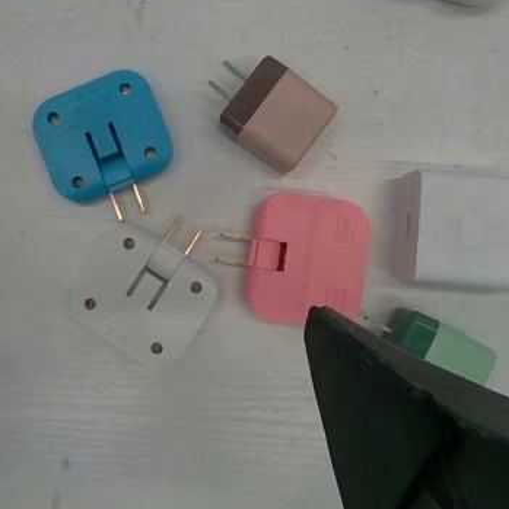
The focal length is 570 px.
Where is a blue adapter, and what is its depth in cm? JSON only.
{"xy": [99, 139], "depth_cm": 28.7}
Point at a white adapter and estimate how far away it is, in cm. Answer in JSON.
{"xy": [133, 307], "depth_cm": 28.2}
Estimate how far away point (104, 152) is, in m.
0.29
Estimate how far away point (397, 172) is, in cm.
29.3
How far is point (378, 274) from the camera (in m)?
0.29
